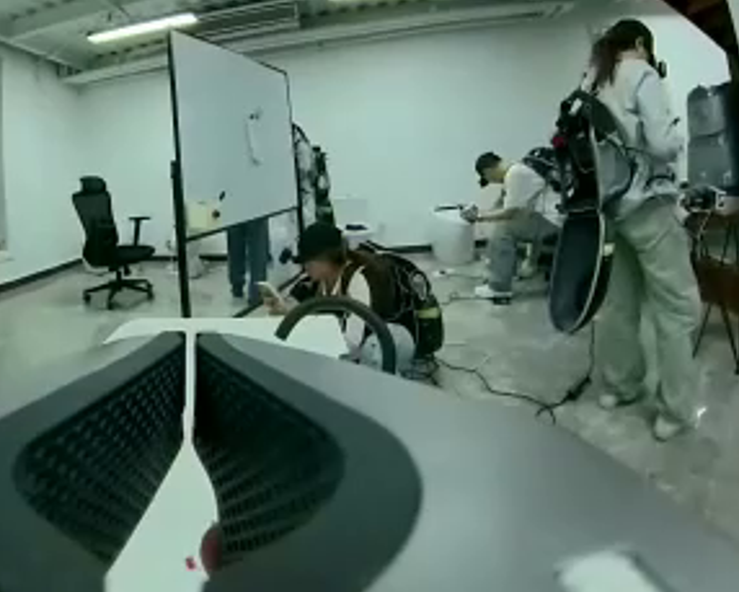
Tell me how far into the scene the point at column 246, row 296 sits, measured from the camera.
3.15 m
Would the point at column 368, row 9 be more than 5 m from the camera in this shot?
Nope
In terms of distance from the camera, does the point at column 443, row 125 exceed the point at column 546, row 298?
Yep
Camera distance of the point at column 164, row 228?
3.97 m
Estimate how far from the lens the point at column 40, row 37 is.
2.35 m
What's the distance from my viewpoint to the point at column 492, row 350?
2.40 m
